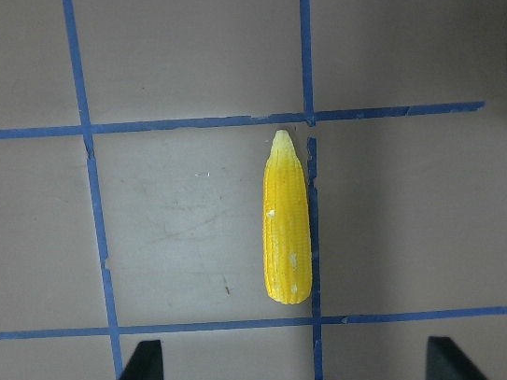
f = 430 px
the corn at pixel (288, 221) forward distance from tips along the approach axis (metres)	0.276
